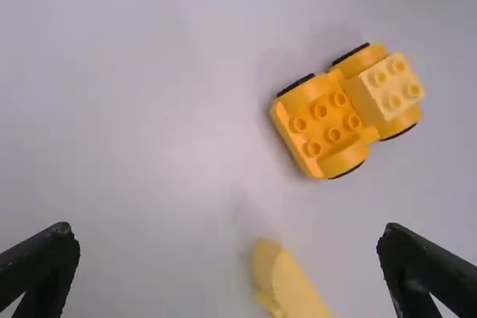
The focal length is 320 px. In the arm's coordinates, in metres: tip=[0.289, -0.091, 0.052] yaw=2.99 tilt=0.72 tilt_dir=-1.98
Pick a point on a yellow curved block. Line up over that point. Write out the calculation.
Yellow curved block: pixel (287, 294)
Spot straight below the gripper: (193, 223)
Offset right in the image ≈ 0.047 m
Offset up in the image ≈ -0.035 m
Image right, in the arm's axes = (cos(yaw), sin(yaw)) = (cos(2.99), sin(2.99)) = (-0.989, 0.151)
Image up, in the arm's axes = (-sin(yaw), cos(yaw)) = (-0.151, -0.989)
Move = offset right × image right + offset up × image up = 0.047 × (-0.989, 0.151) + (-0.035) × (-0.151, -0.989) = (-0.041, 0.042) m
Goal = tip + move = (0.289, -0.091) + (-0.041, 0.042) = (0.248, -0.049) m
Length of the move = √((-0.041)² + 0.042²) = 0.059 m
Already lined up (within 0.02 m)? 0.059 ≥ 0.02, so no
